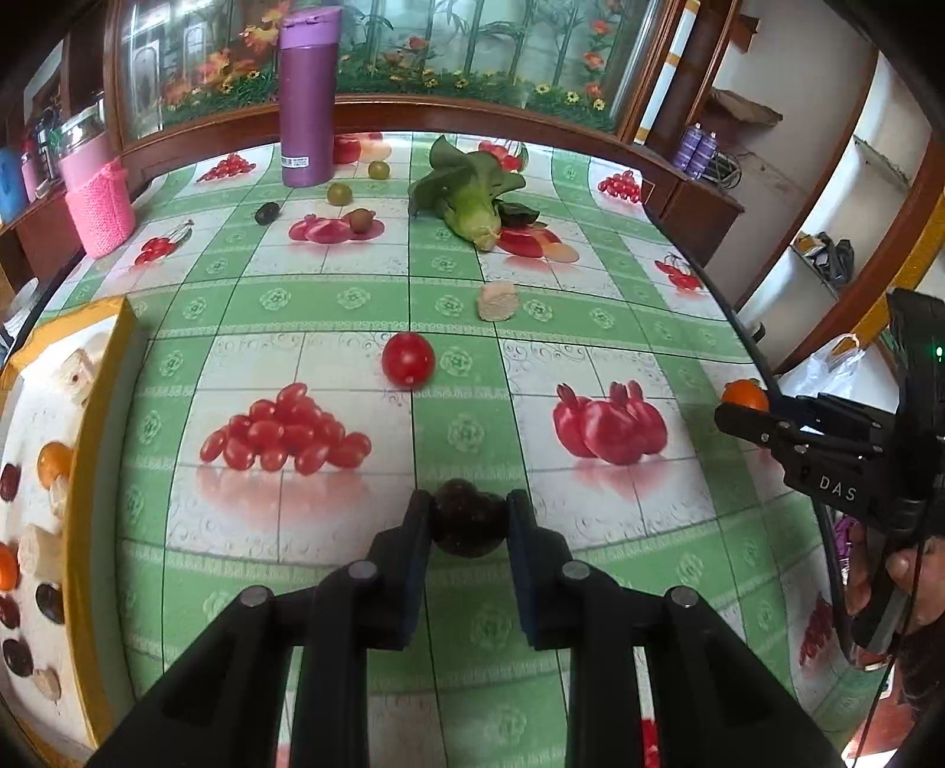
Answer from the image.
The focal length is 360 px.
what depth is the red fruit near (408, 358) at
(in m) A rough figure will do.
Estimated at 0.19 m.
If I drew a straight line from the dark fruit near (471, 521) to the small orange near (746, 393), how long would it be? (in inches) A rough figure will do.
About 7 in apart.
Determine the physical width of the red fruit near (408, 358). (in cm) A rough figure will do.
Maybe 3 cm.
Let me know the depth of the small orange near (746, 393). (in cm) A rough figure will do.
It's roughly 17 cm from the lens.
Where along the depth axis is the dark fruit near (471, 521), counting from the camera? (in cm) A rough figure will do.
11 cm from the camera.
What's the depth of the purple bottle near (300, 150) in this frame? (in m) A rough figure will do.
Estimated at 0.29 m.
